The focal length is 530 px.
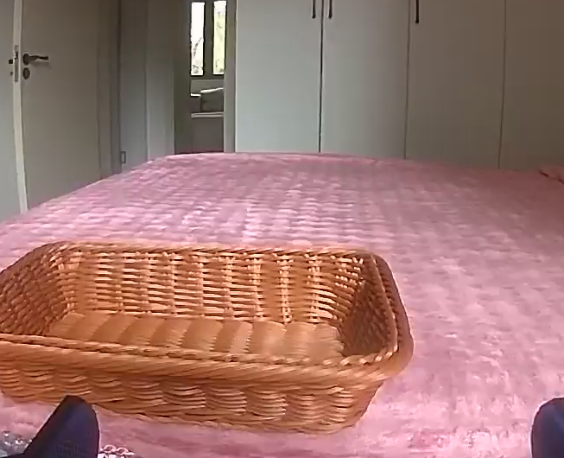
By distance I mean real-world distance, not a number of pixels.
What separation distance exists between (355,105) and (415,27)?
0.42 meters

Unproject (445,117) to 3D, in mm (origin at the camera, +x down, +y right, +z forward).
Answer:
(-472, 672, 2114)

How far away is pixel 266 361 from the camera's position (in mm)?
259

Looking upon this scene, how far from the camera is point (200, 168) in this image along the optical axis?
50.43 inches

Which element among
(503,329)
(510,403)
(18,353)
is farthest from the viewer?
(503,329)

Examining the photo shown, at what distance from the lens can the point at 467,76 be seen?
205.8cm

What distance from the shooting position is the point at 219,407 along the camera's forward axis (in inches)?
11.45

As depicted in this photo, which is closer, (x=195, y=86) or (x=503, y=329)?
(x=503, y=329)

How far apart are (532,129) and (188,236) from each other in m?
1.87

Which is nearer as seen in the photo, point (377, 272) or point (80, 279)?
point (377, 272)

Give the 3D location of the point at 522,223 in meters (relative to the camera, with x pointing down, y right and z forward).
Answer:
(-0.012, 0.385, 0.796)

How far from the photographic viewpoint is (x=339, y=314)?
0.42 m

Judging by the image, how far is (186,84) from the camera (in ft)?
14.28

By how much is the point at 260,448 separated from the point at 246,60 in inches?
81.11

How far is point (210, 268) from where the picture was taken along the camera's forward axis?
0.44 metres

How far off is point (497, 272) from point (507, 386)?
0.819ft

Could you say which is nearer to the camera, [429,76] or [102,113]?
[429,76]

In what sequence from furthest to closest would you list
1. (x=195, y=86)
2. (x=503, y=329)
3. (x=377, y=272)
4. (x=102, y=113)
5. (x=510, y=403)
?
(x=195, y=86) → (x=102, y=113) → (x=503, y=329) → (x=377, y=272) → (x=510, y=403)

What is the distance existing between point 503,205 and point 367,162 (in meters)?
0.52

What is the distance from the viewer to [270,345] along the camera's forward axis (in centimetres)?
38.5

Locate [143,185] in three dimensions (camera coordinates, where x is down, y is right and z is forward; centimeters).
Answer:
(-9.0, -28.1, 105.9)

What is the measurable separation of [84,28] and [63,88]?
401 mm

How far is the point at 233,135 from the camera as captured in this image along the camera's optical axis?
229.9cm
